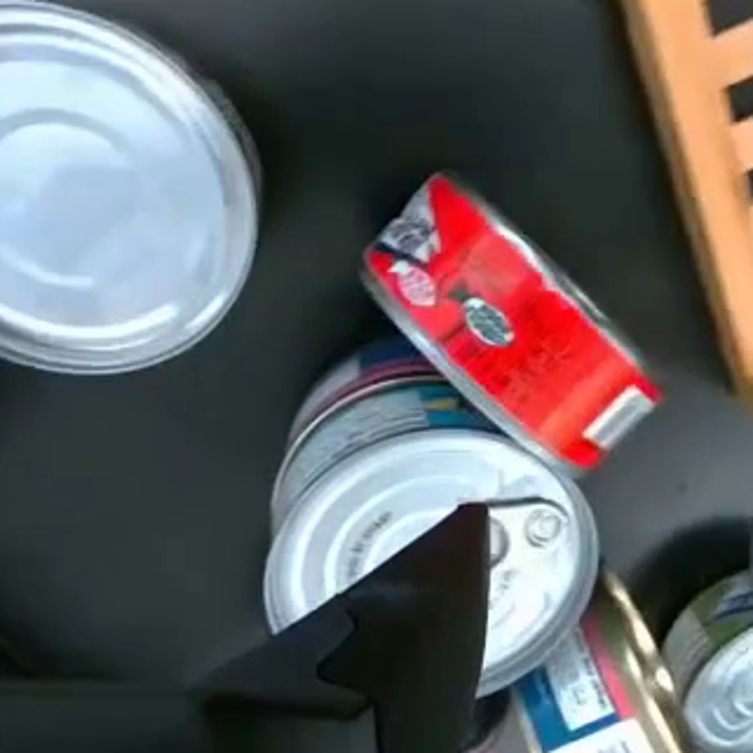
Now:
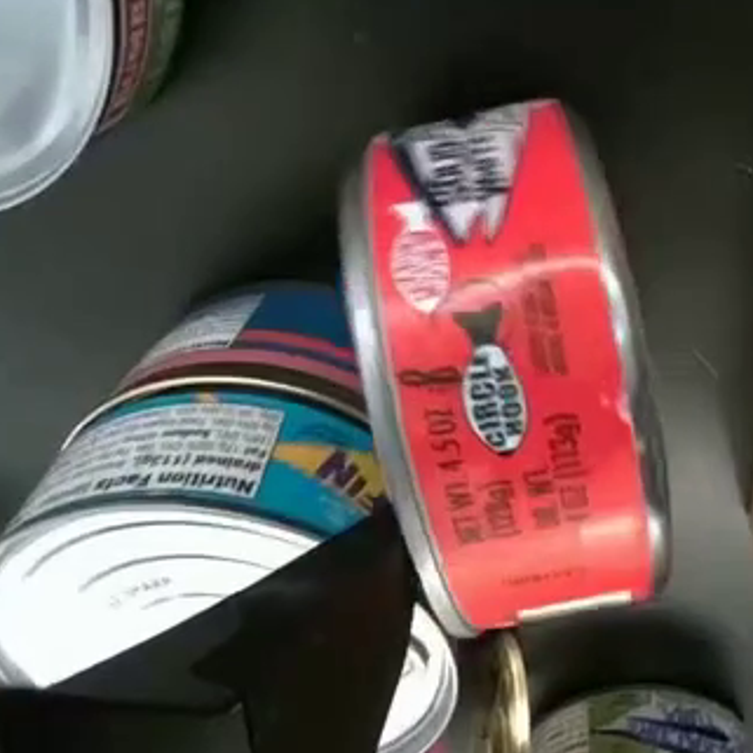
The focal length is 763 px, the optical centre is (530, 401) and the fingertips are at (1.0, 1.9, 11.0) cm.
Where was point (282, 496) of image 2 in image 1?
[445, 420]
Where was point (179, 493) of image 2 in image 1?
[387, 434]
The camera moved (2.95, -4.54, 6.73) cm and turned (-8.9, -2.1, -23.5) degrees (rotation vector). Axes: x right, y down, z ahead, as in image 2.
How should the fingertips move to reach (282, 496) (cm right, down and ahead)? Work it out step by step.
Same point in image 1: (445, 420)
Lens distortion: small
With the camera's turn undone = (445, 420) rotated by (8.9, 2.1, 23.5) degrees = (495, 274)
Disparity in y = 274 - 496 = -222 px
Pixels from centre = 274 - 401 = -127 px
Depth = (focal length · move down - pixels from centre · move ahead) / disparity = (763 · (-4.54) - (-127) · 6.73) / (-222) = (-3464.02 - (-854.71)) / (-222) = -2609.31 / (-222) = 11.8 cm
Right of the camera = (x - centre x) · depth / focal length = (282 - 530) · 11.8 / 763 = -3.8 cm
Down from the camera = (y - centre y) · depth / focal length = (496 - 401) · 11.8 / 763 = 1.5 cm
Offset = (right, down, depth) - fingertips = (-3.8, 1.5, 11.8) - (1.0, 1.9, 11.0) = (-4.8, -0.4, 0.8) cm
Would closing now pinch that exact spot? maybe
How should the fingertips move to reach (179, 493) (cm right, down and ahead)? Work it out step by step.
Same point in image 1: (387, 434)
Lens distortion: small
With the camera's turn undone = (387, 434) rotated by (8.9, 2.1, 23.5) degrees = (436, 264)
Disparity in x = 436 - 179 = 257 px
Pixels from centre = 436 - 530 = -94 px
Depth = (focal length · move right - pixels from centre · move ahead) / disparity = (763 · 2.95 - (-94) · 6.73) / 257 = (2250.85 - (-632.62)) / 257 = 2883.47 / 257 = 11.2 cm
Right of the camera = (x - centre x) · depth / focal length = (179 - 530) · 11.2 / 763 = -5.2 cm
Down from the camera = (y - centre y) · depth / focal length = (493 - 401) · 11.2 / 763 = 1.4 cm
Offset = (right, down, depth) - fingertips = (-5.2, 1.4, 11.2) - (1.0, 1.9, 11.0) = (-6.2, -0.5, 0.2) cm
Would closing now pinch that exact spot? no
